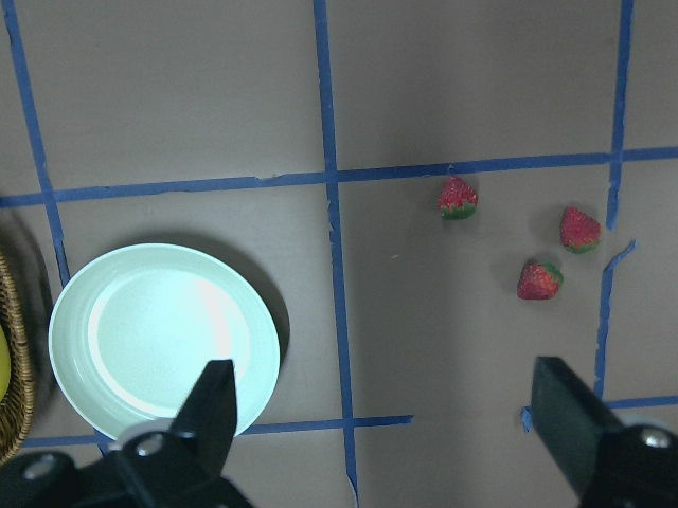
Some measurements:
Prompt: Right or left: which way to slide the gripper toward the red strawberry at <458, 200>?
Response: right

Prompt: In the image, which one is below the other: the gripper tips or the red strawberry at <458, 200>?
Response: the gripper tips

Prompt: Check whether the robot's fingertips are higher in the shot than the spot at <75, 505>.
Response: yes

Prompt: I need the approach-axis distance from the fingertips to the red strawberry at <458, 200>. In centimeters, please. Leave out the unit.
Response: 24

